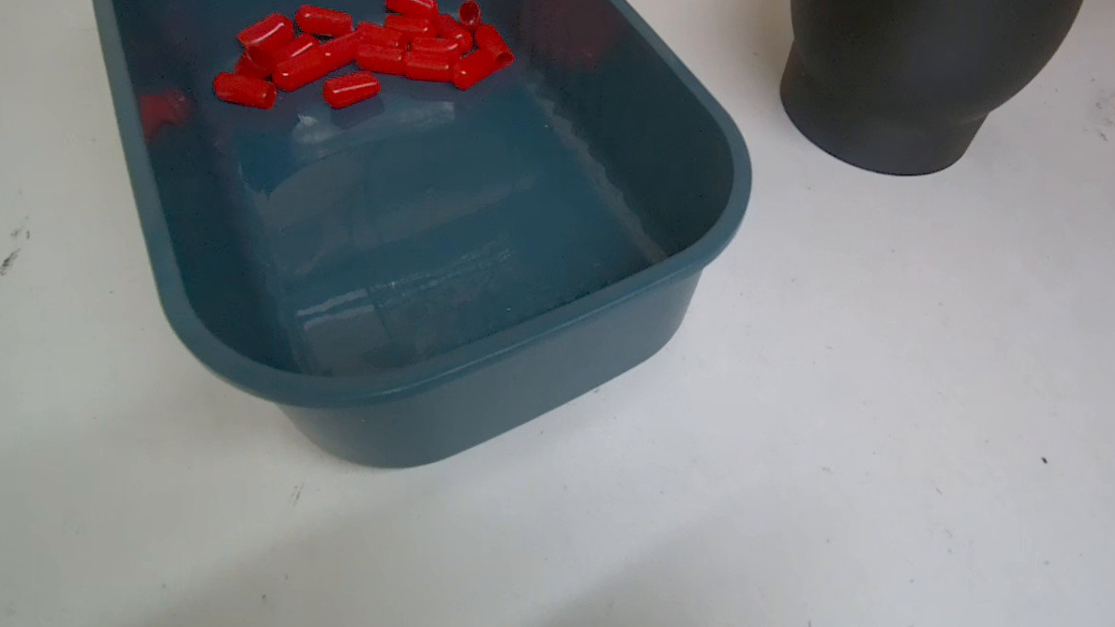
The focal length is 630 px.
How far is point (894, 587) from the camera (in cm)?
19.2
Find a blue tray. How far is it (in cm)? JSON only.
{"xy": [422, 259], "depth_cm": 24.2}
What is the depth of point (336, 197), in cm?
25.4
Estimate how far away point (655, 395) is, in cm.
22.1
